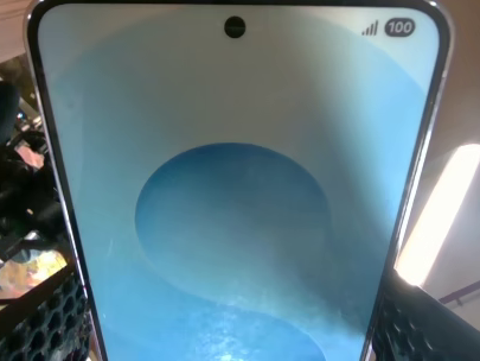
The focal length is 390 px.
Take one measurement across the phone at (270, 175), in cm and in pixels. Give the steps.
Physical size ~ 7.1 cm
Edge pixels: (57, 175), (417, 175)
Size in pixels = 417 - 57 = 360 px
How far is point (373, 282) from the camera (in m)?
0.086
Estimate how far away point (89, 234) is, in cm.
8.2
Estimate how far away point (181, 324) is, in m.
0.094
